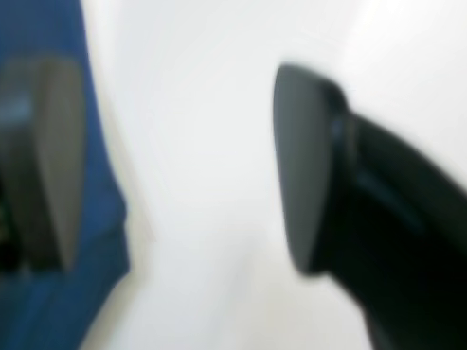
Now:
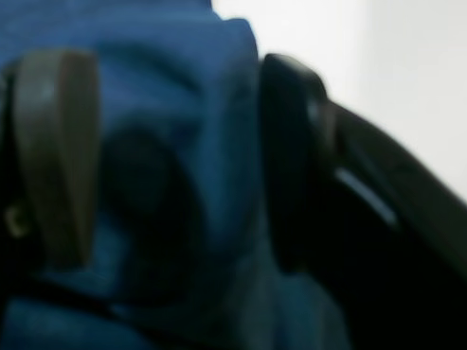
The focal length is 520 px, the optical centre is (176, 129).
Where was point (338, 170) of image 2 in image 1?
on the gripper
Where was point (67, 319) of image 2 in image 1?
out of view
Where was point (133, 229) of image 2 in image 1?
out of view
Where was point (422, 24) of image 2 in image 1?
[167, 52]
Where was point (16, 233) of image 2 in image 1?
on the gripper
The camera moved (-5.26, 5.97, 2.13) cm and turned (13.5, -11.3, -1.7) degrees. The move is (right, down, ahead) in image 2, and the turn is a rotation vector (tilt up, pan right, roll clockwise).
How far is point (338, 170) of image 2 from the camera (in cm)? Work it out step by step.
In image 1: it moves with the camera, so can't triangulate
Estimated depth ~ 8.2 cm
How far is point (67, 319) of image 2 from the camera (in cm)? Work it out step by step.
In image 1: out of view, so can't triangulate
Estimated depth ~ 13.3 cm
